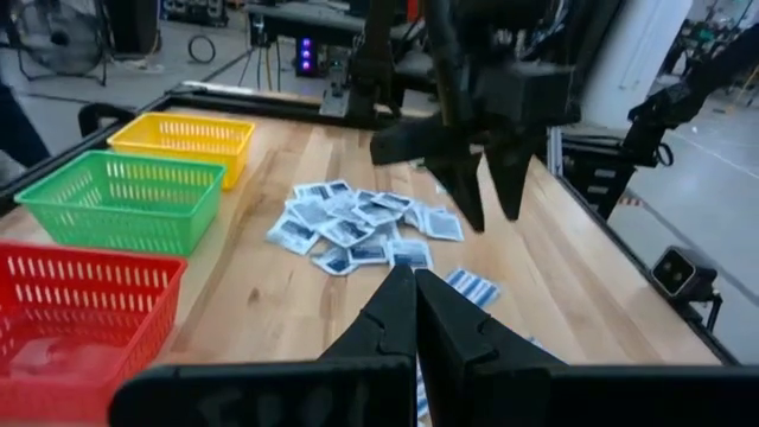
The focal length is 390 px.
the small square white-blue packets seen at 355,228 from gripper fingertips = 29.4 cm
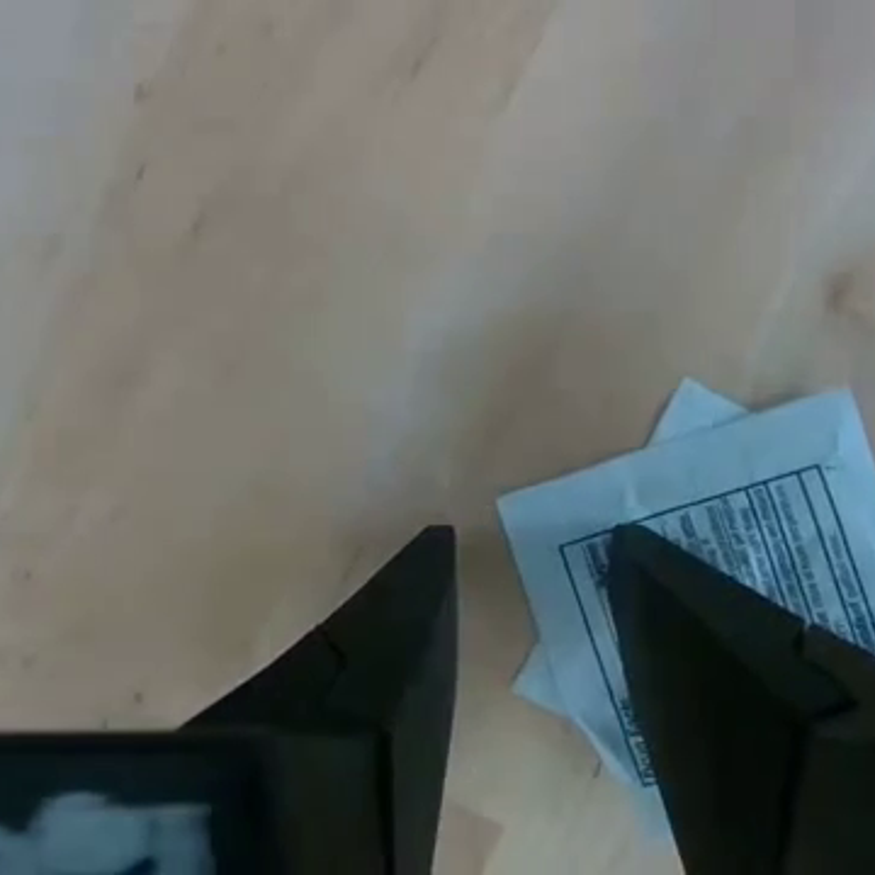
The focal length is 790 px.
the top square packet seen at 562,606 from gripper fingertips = 0.5 cm
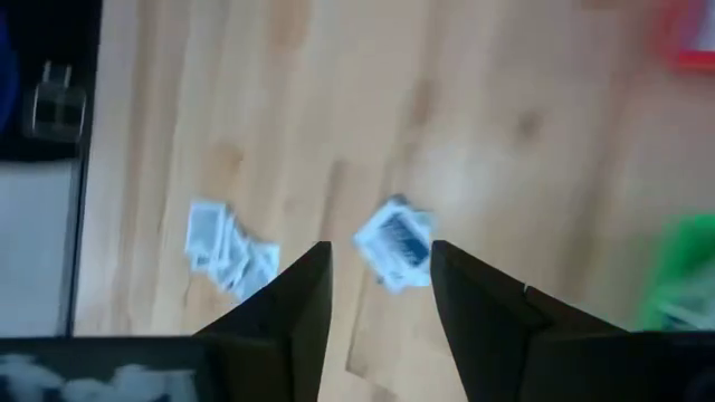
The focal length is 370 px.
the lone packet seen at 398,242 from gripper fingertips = 14.2 cm
